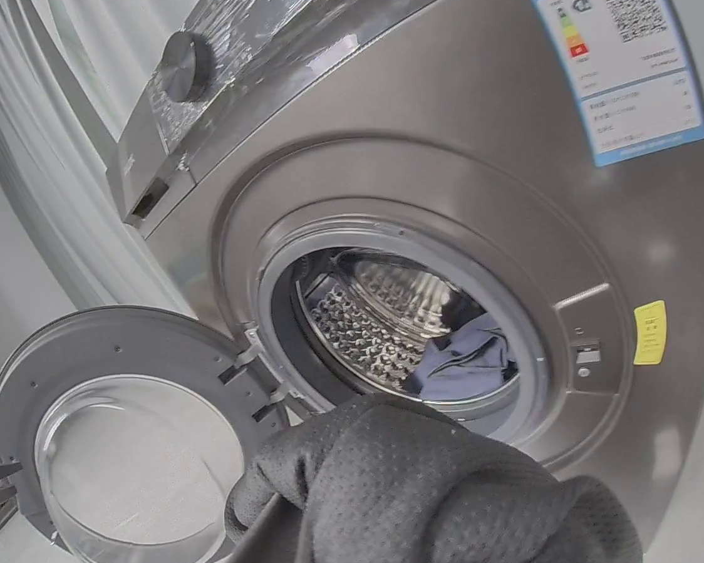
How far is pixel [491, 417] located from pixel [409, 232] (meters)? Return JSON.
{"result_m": 0.265}
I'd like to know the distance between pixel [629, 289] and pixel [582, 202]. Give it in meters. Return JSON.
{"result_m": 0.069}
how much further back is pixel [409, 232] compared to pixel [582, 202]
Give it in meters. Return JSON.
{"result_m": 0.072}
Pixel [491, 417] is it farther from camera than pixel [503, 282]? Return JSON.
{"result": true}
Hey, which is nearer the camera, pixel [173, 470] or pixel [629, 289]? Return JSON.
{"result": "pixel [629, 289]"}
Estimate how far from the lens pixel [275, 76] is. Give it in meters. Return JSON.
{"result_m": 0.201}
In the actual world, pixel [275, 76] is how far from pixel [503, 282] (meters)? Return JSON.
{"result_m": 0.218}
